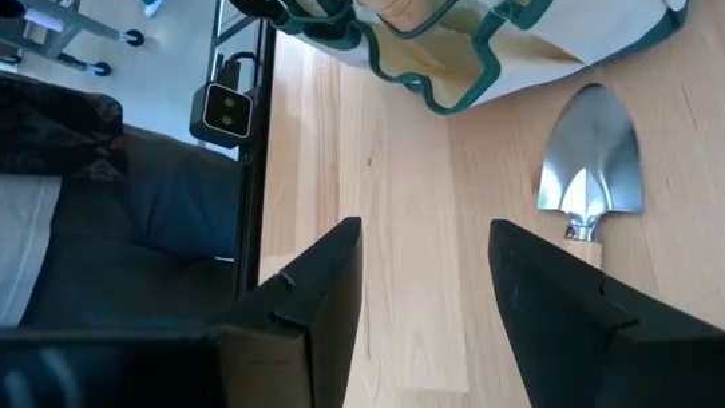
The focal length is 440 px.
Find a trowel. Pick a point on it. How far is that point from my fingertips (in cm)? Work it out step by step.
Where the fingertips would meet: pixel (432, 237), depth ≈ 10.9 cm
Trowel: pixel (590, 167), depth ≈ 21.1 cm
Forward = object depth - fingertip depth = 21.1 - 10.9 = 10.2 cm
Right of the fingertips ≈ 8.7 cm
Down from the fingertips ≈ -1.6 cm
Straight-line distance = √(forward² + right² + down²) = √(10.2² + 8.7² + (-1.6)²) = 13.5 cm
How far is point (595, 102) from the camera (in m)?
0.22
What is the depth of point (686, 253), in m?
0.18
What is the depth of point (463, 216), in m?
0.25
